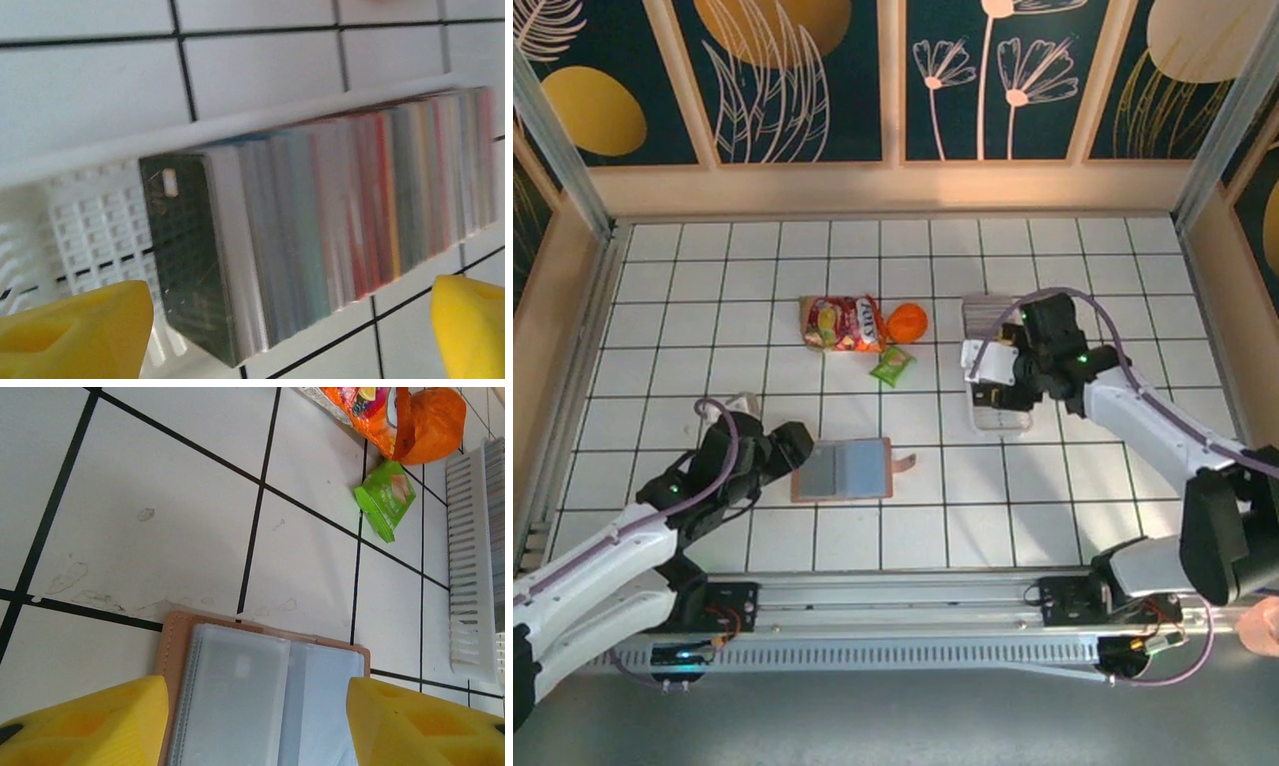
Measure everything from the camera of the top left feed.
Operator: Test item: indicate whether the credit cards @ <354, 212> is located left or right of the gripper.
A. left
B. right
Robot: B.
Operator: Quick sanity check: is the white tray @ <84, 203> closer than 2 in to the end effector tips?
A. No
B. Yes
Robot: A.
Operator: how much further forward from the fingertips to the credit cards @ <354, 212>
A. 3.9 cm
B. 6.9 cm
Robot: B.
